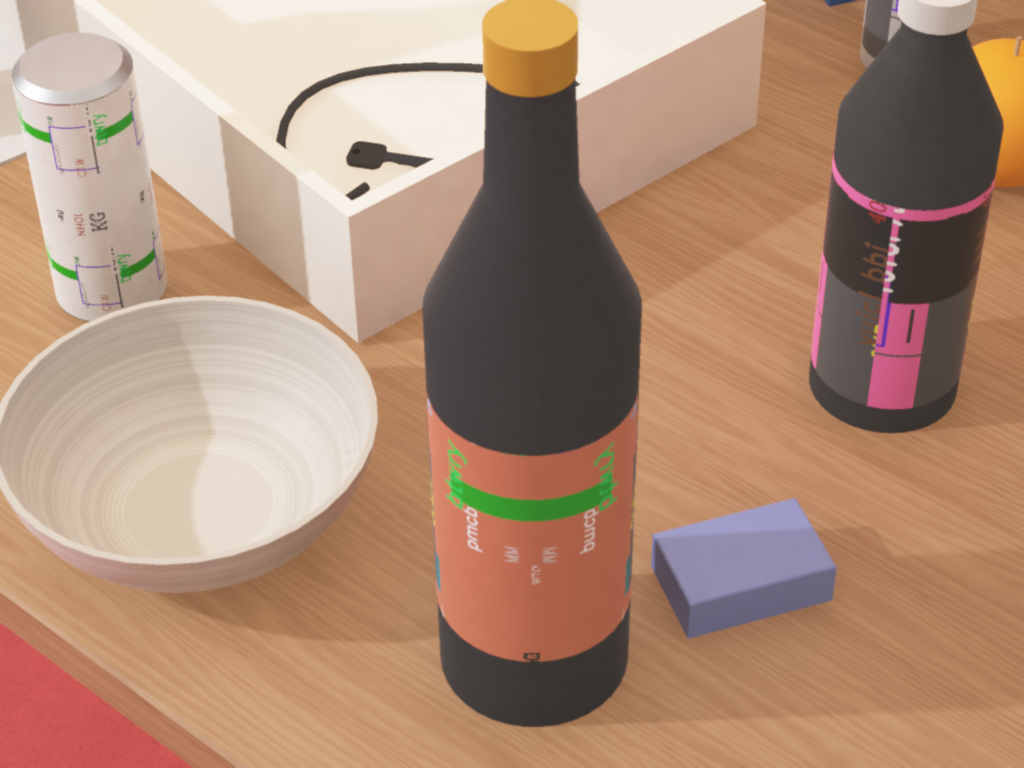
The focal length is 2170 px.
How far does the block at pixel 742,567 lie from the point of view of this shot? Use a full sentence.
From the look of it, the block at pixel 742,567 is 34.6 in from the camera.

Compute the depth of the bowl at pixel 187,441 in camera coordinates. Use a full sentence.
The picture puts the bowl at pixel 187,441 at a depth of 37.7 in.

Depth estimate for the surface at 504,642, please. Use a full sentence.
The surface at 504,642 appears at a camera distance of 32.1 in.

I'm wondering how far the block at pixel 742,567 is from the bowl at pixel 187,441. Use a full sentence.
A string stretched from the bowl at pixel 187,441 to the block at pixel 742,567 would measure 10.0 in.

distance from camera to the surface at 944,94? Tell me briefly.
The surface at 944,94 is at a depth of 33.7 in.

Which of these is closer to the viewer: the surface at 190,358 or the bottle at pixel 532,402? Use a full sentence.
In this photo, of the surface at 190,358 and the bottle at pixel 532,402, the one closer to the camera is the bottle at pixel 532,402.

